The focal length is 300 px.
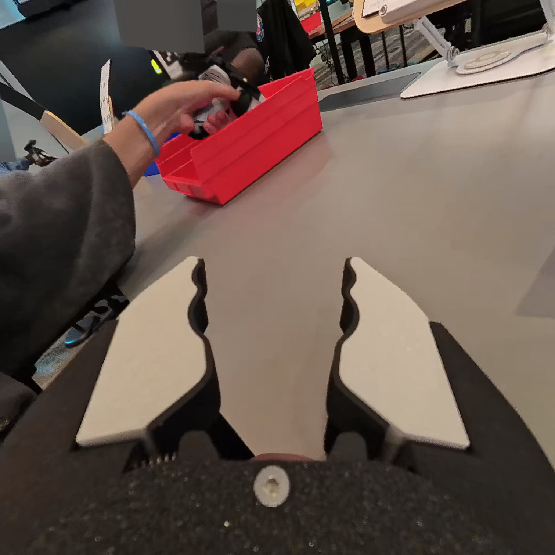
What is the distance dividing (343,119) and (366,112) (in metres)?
0.047

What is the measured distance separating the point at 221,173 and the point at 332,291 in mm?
323

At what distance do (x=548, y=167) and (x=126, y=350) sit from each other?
0.349 m

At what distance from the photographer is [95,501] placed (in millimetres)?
47

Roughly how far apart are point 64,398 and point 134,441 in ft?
0.070

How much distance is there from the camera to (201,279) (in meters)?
0.121

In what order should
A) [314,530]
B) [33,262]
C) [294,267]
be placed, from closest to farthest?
[314,530] → [294,267] → [33,262]

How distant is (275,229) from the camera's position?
380 millimetres

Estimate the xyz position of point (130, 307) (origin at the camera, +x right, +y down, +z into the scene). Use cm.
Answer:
(-4.7, 0.9, 9.4)

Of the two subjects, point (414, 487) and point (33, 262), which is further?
point (33, 262)

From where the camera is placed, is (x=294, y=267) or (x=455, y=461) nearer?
(x=455, y=461)

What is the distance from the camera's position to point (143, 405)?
0.214 ft

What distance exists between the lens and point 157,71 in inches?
134.36

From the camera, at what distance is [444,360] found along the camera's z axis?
0.077 meters

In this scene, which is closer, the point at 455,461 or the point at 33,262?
the point at 455,461

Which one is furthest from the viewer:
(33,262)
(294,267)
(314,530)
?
(33,262)

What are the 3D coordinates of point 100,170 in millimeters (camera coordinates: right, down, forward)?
(-236, -143, 395)

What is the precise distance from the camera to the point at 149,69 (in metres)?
3.407

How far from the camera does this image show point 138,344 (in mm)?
80

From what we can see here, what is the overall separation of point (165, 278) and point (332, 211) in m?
0.278

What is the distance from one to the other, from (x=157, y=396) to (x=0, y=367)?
41.5 cm

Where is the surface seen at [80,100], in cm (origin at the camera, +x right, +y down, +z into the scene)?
(-211.9, -190.8, 319.6)

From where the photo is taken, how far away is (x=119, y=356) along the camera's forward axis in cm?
7.7
